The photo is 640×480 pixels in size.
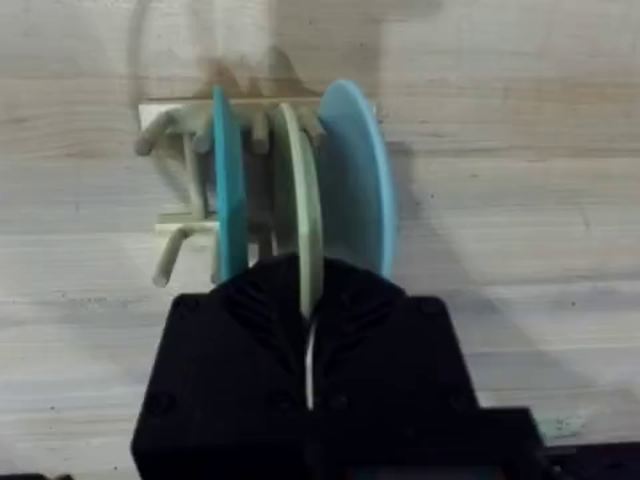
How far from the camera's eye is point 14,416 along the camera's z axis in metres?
0.341

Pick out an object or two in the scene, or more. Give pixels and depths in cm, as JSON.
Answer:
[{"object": "dish rack", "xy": [194, 172], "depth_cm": 27.1}]

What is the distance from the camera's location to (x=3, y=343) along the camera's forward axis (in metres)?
0.316

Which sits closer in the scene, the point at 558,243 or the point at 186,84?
the point at 186,84

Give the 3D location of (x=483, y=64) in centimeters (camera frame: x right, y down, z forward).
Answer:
(9.2, -9.9, 27.5)

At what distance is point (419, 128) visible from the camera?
0.941 feet

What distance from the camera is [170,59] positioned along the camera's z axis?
0.841ft

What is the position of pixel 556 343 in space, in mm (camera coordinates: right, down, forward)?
(173, 76, 365)

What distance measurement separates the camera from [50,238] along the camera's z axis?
0.290 meters

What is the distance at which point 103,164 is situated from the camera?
27.5 centimetres

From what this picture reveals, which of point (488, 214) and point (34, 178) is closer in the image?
point (34, 178)

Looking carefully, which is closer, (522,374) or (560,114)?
(560,114)

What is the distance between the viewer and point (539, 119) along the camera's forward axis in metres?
0.292

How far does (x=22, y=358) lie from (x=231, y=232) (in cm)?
22.2

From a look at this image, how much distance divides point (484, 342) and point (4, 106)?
13.35 inches

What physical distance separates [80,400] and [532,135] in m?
0.348

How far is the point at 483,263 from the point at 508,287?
2.9 centimetres

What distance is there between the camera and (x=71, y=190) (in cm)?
27.9
